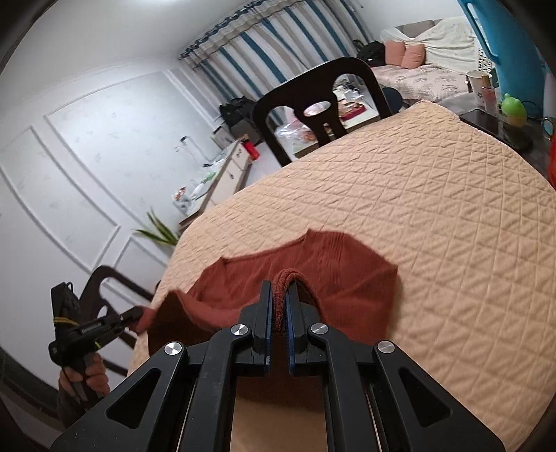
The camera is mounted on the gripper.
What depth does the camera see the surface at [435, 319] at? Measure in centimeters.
It's 14.5 cm away.
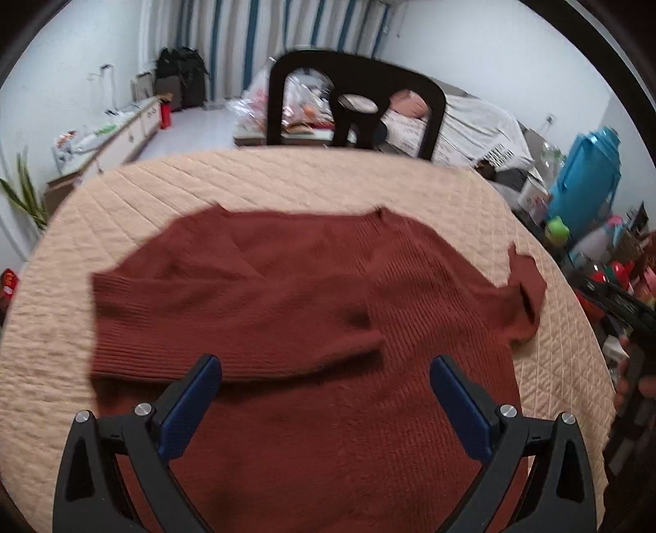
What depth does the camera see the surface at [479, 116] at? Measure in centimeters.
It's 143.1 cm away.
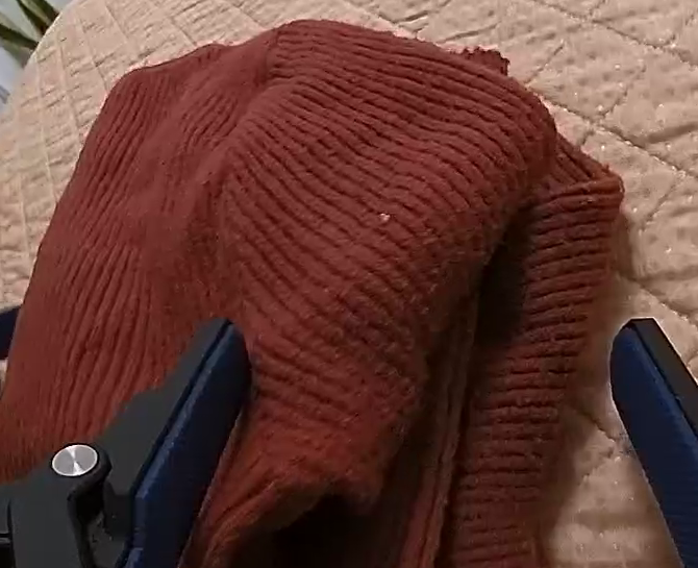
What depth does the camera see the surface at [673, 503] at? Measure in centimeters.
It's 8.2 cm away.
